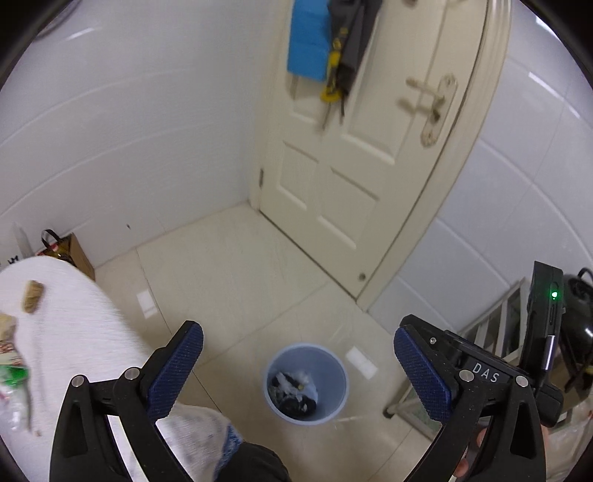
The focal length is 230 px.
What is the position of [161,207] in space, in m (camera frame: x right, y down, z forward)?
(-0.475, -0.161, 0.700)

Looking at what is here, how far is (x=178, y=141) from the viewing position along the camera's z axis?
1.950 ft

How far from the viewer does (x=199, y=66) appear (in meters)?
0.465

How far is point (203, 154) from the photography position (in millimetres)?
666

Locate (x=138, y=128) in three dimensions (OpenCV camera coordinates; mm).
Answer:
(-477, -374, 494)

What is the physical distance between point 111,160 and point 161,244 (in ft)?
1.319

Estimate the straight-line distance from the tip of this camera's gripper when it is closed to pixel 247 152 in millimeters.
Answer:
743

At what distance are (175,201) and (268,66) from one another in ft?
1.839

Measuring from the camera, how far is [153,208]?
0.685m

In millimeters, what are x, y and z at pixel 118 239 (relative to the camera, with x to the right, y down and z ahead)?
(-662, -51, 670)

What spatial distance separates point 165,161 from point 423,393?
2.623 feet

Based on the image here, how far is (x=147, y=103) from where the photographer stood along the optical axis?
46.1 cm

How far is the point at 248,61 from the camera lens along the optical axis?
20.47 inches

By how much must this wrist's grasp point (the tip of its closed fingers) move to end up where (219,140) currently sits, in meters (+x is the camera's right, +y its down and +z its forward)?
(-0.255, -0.404, 0.531)

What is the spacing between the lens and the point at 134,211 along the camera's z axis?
2.126 ft

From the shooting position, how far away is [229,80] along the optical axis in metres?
0.542

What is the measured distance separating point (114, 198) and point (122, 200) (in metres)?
0.033

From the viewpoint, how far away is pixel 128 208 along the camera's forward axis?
63.0 centimetres

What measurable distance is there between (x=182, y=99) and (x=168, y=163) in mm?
211

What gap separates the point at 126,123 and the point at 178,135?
0.182m
